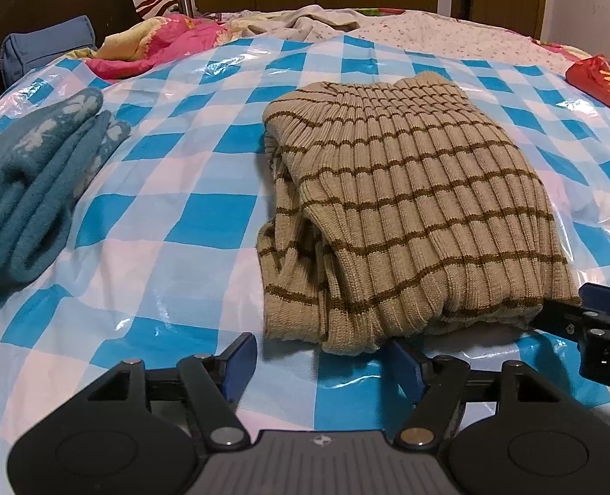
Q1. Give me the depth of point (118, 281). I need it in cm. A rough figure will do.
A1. around 18 cm

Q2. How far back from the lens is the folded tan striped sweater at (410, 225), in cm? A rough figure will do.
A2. around 15 cm

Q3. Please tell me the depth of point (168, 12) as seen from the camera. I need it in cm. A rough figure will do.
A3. around 110 cm

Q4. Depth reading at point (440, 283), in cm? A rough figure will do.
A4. around 13 cm

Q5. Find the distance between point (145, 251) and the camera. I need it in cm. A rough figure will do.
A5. around 20 cm

